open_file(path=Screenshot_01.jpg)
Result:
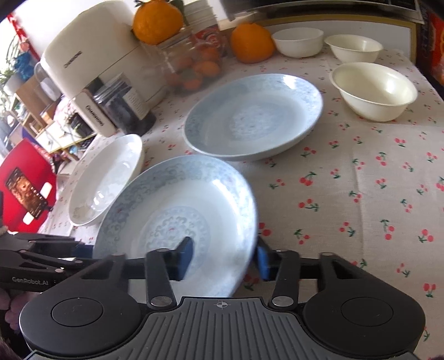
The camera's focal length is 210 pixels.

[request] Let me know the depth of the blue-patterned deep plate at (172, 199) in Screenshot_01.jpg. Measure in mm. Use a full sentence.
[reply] Relative to the camera, the blue-patterned deep plate at (172, 199) in Screenshot_01.jpg sits at a depth of 192 millimeters.
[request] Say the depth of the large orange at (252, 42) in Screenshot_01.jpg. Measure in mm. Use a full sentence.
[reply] The camera is separated from the large orange at (252, 42) in Screenshot_01.jpg by 333 millimeters.
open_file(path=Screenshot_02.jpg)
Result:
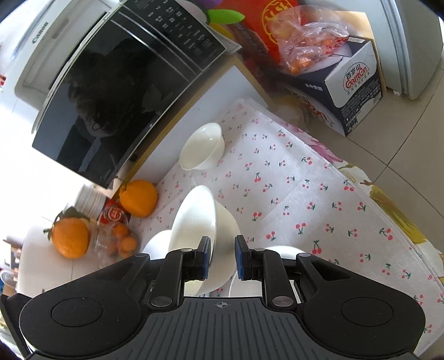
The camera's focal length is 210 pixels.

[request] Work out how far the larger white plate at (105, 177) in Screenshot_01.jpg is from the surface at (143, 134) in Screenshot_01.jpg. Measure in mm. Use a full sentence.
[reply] Measured point to point, the larger white plate at (105, 177) in Screenshot_01.jpg and the surface at (143, 134) in Screenshot_01.jpg are 105 millimeters apart.
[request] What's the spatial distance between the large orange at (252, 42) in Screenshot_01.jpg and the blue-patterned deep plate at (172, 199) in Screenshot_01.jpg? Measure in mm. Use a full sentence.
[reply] The large orange at (252, 42) in Screenshot_01.jpg and the blue-patterned deep plate at (172, 199) in Screenshot_01.jpg are 352 millimeters apart.
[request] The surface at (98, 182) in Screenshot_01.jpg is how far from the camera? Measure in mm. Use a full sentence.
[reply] From where the picture was taken, the surface at (98, 182) in Screenshot_01.jpg is about 319 millimeters away.
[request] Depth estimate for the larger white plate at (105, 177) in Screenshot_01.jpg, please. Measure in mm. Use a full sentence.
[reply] Seen from the camera, the larger white plate at (105, 177) in Screenshot_01.jpg lies at a depth of 320 millimeters.
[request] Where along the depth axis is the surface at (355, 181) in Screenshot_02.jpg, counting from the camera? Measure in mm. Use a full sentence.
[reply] The camera is separated from the surface at (355, 181) in Screenshot_02.jpg by 224 millimeters.
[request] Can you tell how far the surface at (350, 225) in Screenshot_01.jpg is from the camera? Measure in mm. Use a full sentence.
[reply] The surface at (350, 225) in Screenshot_01.jpg lies at roughly 141 millimeters from the camera.
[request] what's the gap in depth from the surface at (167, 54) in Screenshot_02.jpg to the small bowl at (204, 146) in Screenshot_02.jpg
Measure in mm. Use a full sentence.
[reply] Relative to the surface at (167, 54) in Screenshot_02.jpg, the small bowl at (204, 146) in Screenshot_02.jpg is further back by 111 millimeters.
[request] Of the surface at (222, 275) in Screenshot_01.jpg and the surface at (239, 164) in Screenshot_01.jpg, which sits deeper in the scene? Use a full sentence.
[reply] Of the surface at (222, 275) in Screenshot_01.jpg and the surface at (239, 164) in Screenshot_01.jpg, the one sitting further away is the surface at (239, 164) in Screenshot_01.jpg.
